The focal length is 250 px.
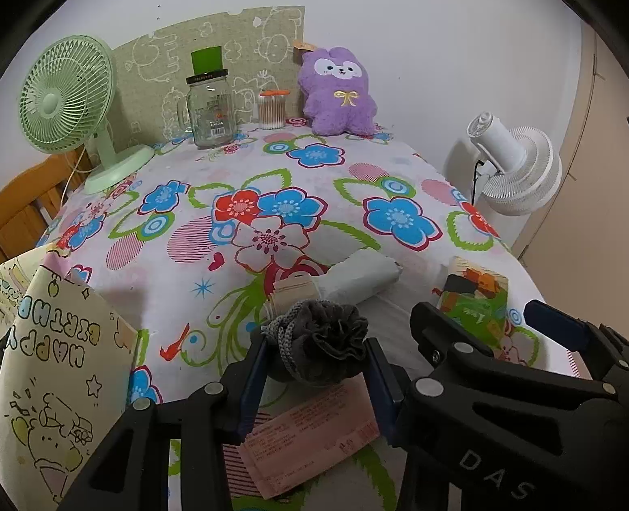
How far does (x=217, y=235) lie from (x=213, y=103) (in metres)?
0.275

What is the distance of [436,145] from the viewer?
61.8cm

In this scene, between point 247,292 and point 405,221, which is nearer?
point 247,292

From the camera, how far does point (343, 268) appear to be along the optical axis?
0.170 m

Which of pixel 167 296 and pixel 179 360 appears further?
pixel 167 296

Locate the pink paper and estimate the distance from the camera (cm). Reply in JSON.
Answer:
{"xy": [311, 432], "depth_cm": 10.3}

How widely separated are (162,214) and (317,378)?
25.8 centimetres

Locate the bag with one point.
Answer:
(48,380)

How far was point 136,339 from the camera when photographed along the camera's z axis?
140mm

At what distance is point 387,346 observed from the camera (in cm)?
14.7

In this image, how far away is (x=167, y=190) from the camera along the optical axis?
0.289 meters

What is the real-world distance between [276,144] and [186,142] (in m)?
0.218

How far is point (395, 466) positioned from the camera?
0.306 feet

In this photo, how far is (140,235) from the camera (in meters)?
0.226

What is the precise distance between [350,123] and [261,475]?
47.9cm

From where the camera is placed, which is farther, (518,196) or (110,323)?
(518,196)

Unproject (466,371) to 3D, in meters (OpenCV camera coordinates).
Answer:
(0.044, 0.032, 0.056)

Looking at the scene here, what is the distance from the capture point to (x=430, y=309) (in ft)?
0.332

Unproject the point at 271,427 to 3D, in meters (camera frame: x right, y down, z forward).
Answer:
(-0.022, 0.089, 0.106)
